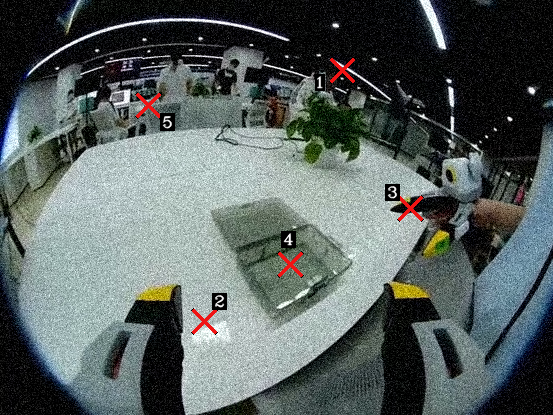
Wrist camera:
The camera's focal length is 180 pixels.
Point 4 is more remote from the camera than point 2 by 119 mm.
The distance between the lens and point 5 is 1177 mm.
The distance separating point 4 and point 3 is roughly 261 mm.
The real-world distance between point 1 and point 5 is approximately 5177 mm.
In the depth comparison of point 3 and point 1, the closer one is point 3.
